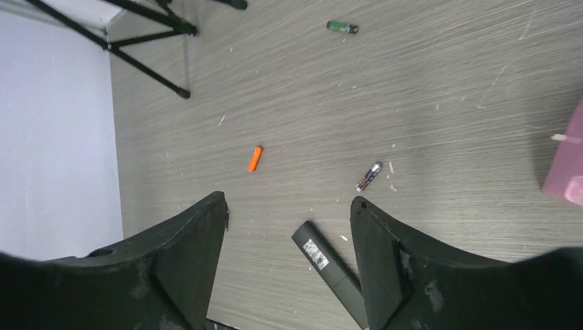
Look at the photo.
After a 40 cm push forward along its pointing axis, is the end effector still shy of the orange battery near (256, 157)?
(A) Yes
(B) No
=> (B)
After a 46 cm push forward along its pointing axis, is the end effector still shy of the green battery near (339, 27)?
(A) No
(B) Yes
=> (A)
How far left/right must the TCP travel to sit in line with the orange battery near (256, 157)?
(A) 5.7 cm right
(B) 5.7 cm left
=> (B)
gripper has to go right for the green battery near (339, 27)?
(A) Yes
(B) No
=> (A)
